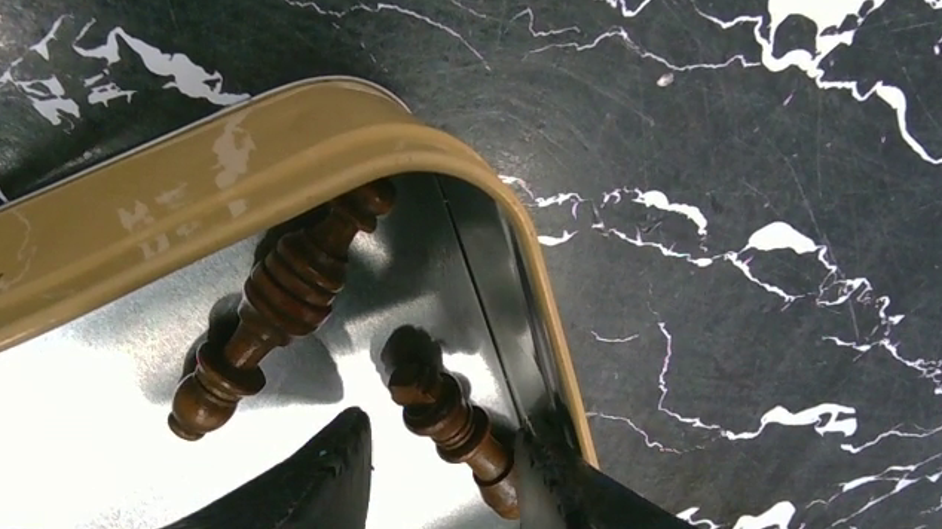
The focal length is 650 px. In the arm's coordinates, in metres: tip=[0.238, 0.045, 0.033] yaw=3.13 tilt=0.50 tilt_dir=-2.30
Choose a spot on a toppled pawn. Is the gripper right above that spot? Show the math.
Toppled pawn: pixel (444, 418)
Spot straight below the gripper: (438, 427)
Offset right in the image: about 0.001 m
Offset up in the image: about 0.003 m
Image right, in the arm's axes = (cos(yaw), sin(yaw)) = (cos(3.13), sin(3.13)) = (-1.000, 0.012)
Image up, in the arm's axes = (-sin(yaw), cos(yaw)) = (-0.012, -1.000)
Move = offset right * image right + offset up * image up = 0.001 * (-1.000, 0.012) + 0.003 * (-0.012, -1.000) = (-0.001, -0.003) m
Target = tip + move = (0.238, 0.045) + (-0.001, -0.003) = (0.237, 0.042) m
Length of the move = sqrt((-0.001)^2 + (-0.003)^2) = 0.003 m
Lined up (within 0.02 m)? 0.003 < 0.02, so yes
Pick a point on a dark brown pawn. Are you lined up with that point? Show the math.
Dark brown pawn: pixel (296, 278)
Spot straight below the gripper: (438, 427)
Offset right in the image: about -0.028 m
Offset up in the image: about 0.041 m
Image right, in the arm's axes = (cos(yaw), sin(yaw)) = (cos(3.13), sin(3.13)) = (-1.000, 0.012)
Image up, in the arm's axes = (-sin(yaw), cos(yaw)) = (-0.012, -1.000)
Move = offset right * image right + offset up * image up = -0.028 * (-1.000, 0.012) + 0.041 * (-0.012, -1.000) = (0.028, -0.041) m
Target = tip + move = (0.238, 0.045) + (0.028, -0.041) = (0.266, 0.004) m
Length of the move = sqrt(0.028^2 + (-0.041)^2) = 0.050 m
Lined up (within 0.02 m)? 0.050 >= 0.02, so no
